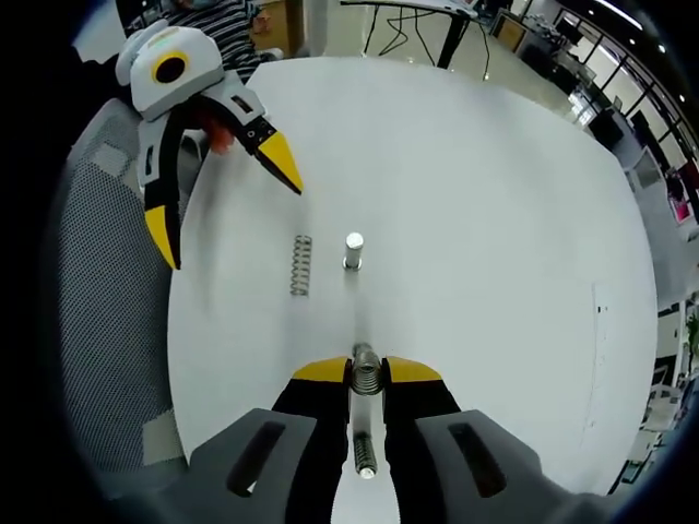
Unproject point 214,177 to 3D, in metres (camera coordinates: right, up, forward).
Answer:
(-0.175, 0.101, 0.231)

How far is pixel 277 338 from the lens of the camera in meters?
0.184

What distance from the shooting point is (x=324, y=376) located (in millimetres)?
88

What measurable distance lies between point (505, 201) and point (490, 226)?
51 millimetres

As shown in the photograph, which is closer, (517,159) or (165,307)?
(165,307)

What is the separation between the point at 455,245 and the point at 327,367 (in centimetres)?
17.8

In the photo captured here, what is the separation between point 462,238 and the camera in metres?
0.222

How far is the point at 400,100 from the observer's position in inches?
11.17

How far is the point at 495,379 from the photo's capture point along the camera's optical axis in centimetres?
18.0

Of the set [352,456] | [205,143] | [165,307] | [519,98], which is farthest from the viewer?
[519,98]

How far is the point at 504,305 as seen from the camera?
0.667 ft

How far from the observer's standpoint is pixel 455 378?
7.10 inches

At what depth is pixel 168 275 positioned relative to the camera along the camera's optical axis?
20.7 cm

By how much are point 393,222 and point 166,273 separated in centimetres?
26.9

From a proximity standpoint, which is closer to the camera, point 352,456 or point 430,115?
point 352,456

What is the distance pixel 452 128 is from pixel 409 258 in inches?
8.48

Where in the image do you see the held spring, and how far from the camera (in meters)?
(366, 374), 0.112 meters

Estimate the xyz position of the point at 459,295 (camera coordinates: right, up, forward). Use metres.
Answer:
(0.096, -0.034, 0.204)
